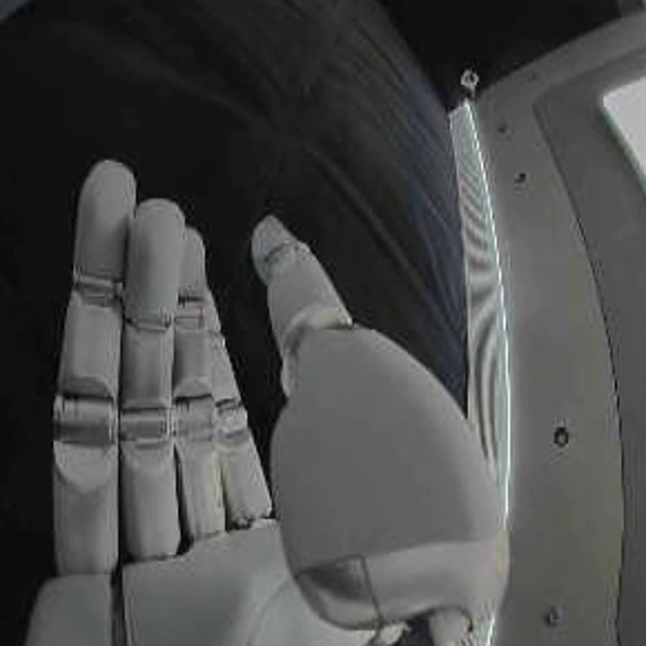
Q: Point 522,308 vs point 263,199: is the first one farther from the camera? True or false?
A: True.
Q: What distance separates point 446,319 from the camera? No need to be exact.
A: I'd estimate 156 cm.
Q: How far away does point 328,41 sit from the point where this was shot? No need to be exact.
A: About 122 cm from the camera.
Q: Which object lies further away from the lens, point 330,92 or point 286,72?
A: The more distant is point 330,92.
Q: How far are point 522,308 and point 330,92 from each other? No need to be exact.
A: About 147 cm.
Q: At what distance from the camera does point 509,232 appear? No need to be exact.
A: 188 cm from the camera.
Q: Estimate the true distance between point 509,232 and point 286,72. No need to be exact.
A: Around 171 cm, point to point.
